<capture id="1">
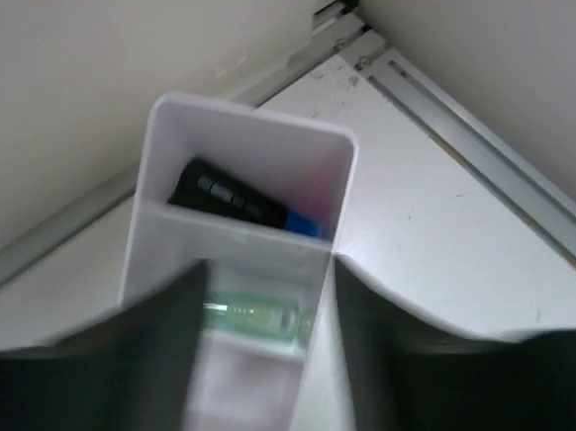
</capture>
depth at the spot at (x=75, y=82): 23.2 cm
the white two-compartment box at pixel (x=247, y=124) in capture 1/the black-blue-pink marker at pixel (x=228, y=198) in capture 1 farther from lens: the black-blue-pink marker
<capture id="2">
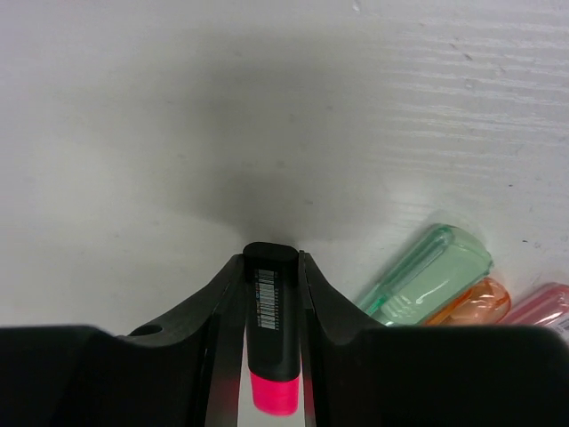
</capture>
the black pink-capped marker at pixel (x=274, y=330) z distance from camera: 15.4 cm
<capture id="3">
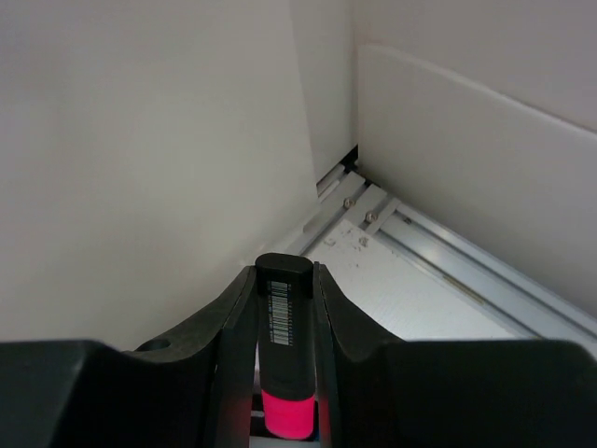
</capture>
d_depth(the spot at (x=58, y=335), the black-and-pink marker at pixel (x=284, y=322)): 7.6 cm
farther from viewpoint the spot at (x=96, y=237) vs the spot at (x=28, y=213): the spot at (x=96, y=237)
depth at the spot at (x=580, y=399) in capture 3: 3.0 cm
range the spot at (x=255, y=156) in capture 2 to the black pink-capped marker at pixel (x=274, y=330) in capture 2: 7.5 cm
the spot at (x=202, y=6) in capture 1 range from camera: 25.6 cm
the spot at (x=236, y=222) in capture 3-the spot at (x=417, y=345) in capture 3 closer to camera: the spot at (x=417, y=345) in capture 3
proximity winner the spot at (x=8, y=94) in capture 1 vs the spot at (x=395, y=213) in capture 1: the spot at (x=8, y=94) in capture 1
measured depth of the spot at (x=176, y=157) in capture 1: 21.2 cm
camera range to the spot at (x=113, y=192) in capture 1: 31.3 cm
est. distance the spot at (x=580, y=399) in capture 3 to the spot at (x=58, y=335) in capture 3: 26.2 cm
